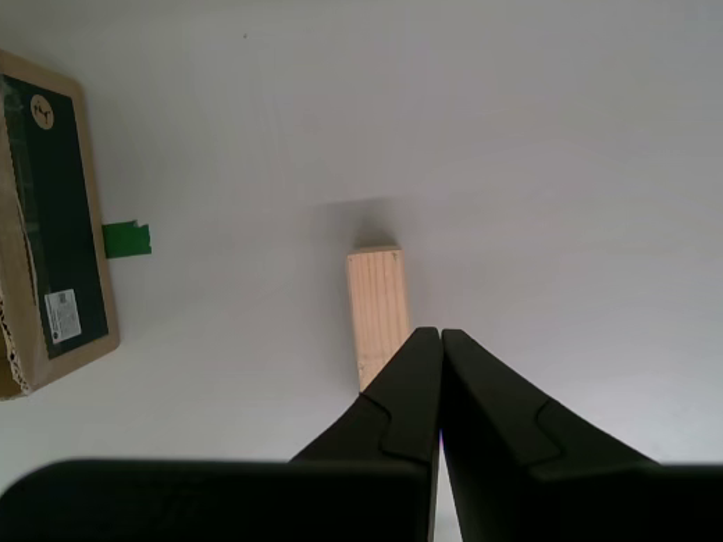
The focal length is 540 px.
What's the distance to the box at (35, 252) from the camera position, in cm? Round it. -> Approximately 33 centimetres.
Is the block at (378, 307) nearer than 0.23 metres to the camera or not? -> No.
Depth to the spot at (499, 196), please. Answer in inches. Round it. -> Approximately 16 inches.
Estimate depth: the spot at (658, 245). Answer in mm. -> Approximately 396 millimetres.
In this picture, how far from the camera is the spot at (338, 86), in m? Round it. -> Approximately 0.39 metres.
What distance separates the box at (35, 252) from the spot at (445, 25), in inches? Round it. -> Approximately 12 inches.
